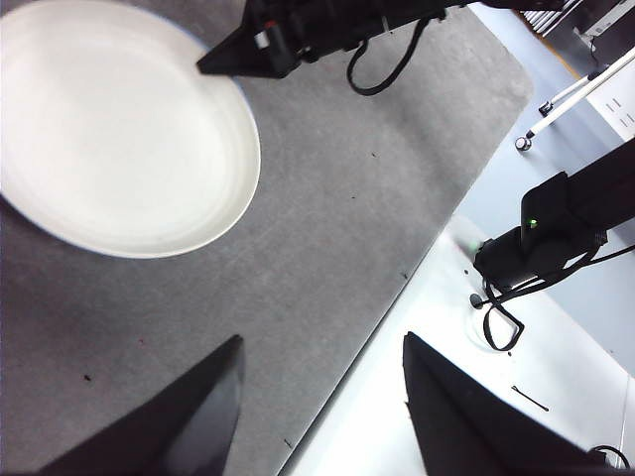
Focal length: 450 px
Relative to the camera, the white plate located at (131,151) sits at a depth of 0.365 m.
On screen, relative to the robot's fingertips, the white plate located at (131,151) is higher.
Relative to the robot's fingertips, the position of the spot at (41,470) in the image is lower.
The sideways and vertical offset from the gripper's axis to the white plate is 0.157 m to the left and 0.009 m up.
